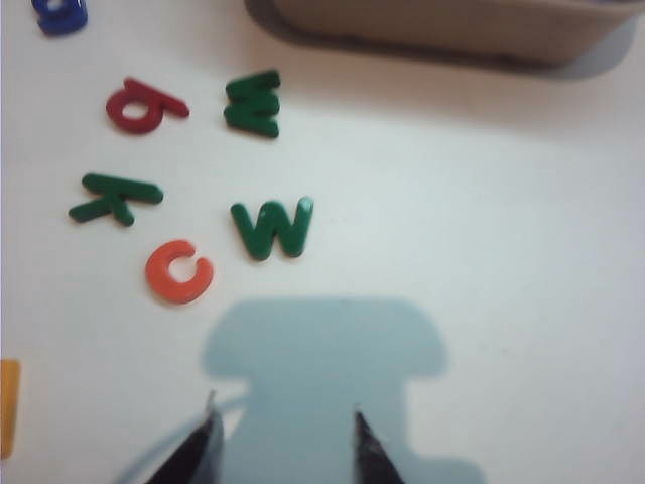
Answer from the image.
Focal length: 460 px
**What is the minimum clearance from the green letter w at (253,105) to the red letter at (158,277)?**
5.4 cm

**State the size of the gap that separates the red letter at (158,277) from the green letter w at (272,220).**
1.4 cm

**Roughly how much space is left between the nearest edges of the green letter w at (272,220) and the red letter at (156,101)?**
5.0 cm

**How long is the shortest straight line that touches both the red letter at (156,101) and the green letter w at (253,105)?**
1.6 cm

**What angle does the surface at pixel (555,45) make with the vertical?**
19°

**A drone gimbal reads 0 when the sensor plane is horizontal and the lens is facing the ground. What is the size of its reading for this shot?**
22°

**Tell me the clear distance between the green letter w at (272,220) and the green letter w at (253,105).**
3.2 cm

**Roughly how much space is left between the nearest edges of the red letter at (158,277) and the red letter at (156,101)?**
5.3 cm

